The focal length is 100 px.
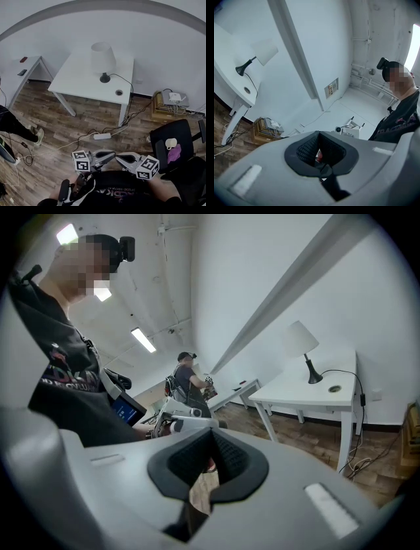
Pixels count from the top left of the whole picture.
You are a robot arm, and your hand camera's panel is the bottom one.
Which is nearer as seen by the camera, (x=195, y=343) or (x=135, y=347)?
(x=135, y=347)

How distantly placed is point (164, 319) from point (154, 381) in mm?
2448

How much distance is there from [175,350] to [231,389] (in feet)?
10.392

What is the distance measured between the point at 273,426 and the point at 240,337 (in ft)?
4.828

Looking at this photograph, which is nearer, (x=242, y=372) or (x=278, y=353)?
(x=278, y=353)

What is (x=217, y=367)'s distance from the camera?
3052mm

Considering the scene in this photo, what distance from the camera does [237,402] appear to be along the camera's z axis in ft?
10.080

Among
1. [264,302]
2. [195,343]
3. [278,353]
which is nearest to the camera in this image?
[264,302]

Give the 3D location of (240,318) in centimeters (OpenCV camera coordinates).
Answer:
(34.5, -74.5, 106.6)

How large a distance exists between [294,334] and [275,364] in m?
0.795

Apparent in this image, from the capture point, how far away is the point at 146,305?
163.1 cm

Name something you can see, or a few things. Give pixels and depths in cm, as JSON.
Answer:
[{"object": "lamp", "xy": [301, 342], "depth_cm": 39.0}]

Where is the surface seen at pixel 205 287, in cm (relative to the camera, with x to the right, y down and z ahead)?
(-11.7, -152.6, 129.8)

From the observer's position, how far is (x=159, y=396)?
455.9cm

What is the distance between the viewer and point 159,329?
8.381ft

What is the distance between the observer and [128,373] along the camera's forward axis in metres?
3.503

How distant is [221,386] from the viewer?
3.646 meters

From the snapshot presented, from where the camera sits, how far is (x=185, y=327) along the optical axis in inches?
115.15
